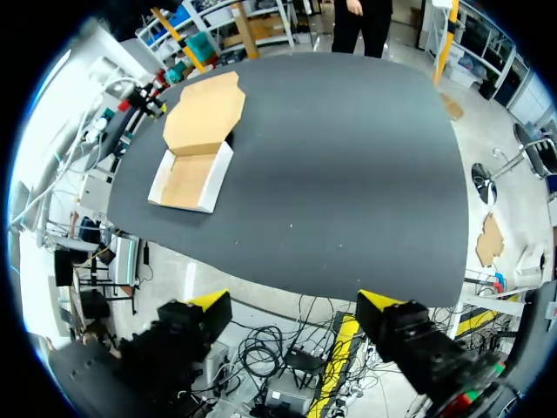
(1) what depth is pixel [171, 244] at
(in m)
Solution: 0.348 metres
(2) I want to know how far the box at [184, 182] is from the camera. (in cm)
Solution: 37.2 centimetres
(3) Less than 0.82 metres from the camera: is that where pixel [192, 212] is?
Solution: yes
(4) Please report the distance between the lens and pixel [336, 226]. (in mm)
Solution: 285 millimetres
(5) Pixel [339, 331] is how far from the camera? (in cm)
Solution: 84.6 centimetres
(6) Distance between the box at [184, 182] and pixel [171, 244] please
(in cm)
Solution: 14.7 centimetres
